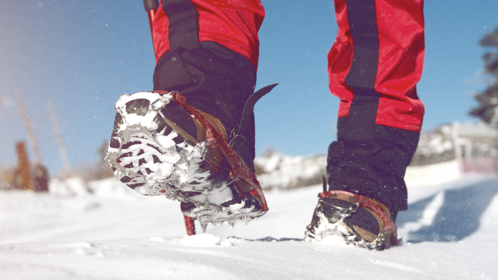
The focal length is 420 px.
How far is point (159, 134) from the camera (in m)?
0.54
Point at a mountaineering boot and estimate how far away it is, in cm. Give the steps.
Pixel: (184, 158)
Edges: (116, 113), (266, 211)
Size in pixels = sqrt((266 - 116)^2 + (211 - 113)^2) = 179 px
Actual size: about 24.0 cm
Depth = focal length * actual size / size in pixels = 420 * 24.0 / 179 = 56.3 cm
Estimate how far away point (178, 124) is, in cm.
54.7
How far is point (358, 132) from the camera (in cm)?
80.1
